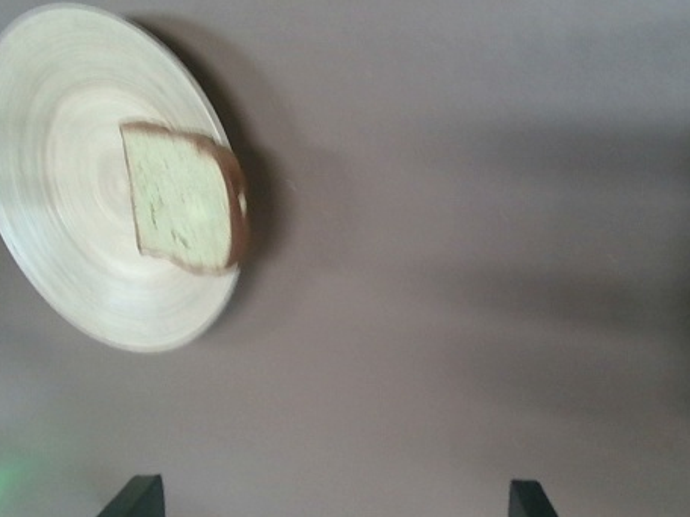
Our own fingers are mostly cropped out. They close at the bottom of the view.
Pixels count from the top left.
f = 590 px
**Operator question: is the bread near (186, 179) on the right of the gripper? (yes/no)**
no

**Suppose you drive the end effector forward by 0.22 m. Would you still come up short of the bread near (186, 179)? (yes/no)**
yes

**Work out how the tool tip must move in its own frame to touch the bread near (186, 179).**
left 0.138 m, then up 0.104 m, then forward 0.310 m

